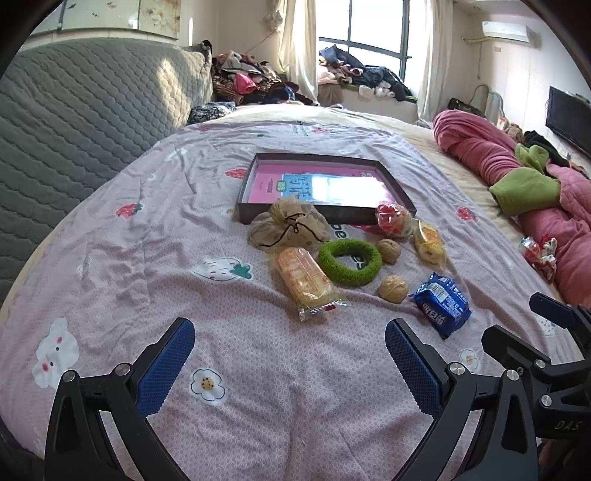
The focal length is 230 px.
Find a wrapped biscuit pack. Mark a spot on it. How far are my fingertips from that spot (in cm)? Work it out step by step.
Where the fingertips would meet: pixel (291, 313), depth ≈ 13.1 cm
Wrapped biscuit pack: pixel (304, 283), depth ≈ 23.0 cm
Forward = object depth − fingertip depth = 23.0 − 13.1 = 9.9 cm
Right of the fingertips ≈ 1.3 cm
Down from the fingertips ≈ -0.5 cm
Total distance = √(forward² + right² + down²) = √(9.9² + 1.3² + (-0.5)²) = 10.0 cm
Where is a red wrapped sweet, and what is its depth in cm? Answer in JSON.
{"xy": [393, 218], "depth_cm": 29.9}
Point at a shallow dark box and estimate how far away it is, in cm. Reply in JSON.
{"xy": [254, 172], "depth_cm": 46.9}
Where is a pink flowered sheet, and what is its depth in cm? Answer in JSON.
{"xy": [166, 237], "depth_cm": 30.8}
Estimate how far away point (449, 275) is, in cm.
26.6
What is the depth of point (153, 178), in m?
0.456
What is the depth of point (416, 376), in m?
0.072
